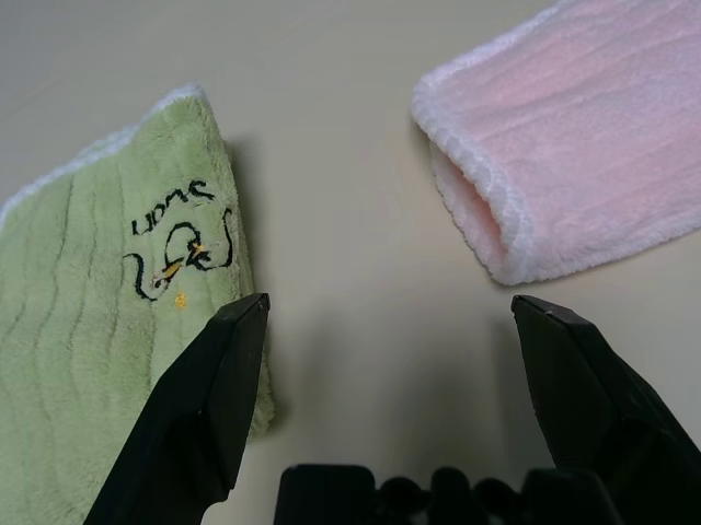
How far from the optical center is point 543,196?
14.2cm

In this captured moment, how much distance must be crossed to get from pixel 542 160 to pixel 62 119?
0.346 meters

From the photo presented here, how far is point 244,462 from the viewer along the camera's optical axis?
0.533 feet

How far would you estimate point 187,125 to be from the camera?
19.2 centimetres

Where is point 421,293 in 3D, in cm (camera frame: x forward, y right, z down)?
(17.3, 2.9, 1.1)

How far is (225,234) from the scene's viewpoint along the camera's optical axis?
0.174 m

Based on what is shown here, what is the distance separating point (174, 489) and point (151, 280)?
0.114 m

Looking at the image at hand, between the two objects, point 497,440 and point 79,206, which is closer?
point 497,440

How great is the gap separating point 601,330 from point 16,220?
0.837 feet

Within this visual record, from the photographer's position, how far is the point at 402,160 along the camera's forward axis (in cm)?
20.7

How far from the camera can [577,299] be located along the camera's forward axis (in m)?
0.153

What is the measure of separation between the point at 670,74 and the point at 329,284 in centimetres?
15.8

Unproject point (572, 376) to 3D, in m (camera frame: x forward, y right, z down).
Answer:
(0.086, 0.045, 0.022)

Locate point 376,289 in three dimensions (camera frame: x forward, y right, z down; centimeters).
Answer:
(18.0, 1.2, 1.0)

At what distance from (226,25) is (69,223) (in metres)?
0.204

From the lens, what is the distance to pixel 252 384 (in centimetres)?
10.6

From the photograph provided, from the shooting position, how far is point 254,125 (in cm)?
25.4

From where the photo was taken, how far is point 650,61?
17.0 cm

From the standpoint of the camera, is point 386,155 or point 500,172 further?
point 386,155

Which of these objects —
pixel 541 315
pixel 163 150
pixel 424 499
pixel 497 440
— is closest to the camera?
pixel 424 499

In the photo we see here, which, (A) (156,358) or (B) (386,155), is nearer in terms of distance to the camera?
(A) (156,358)

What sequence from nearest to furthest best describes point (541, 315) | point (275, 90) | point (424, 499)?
point (424, 499) < point (541, 315) < point (275, 90)
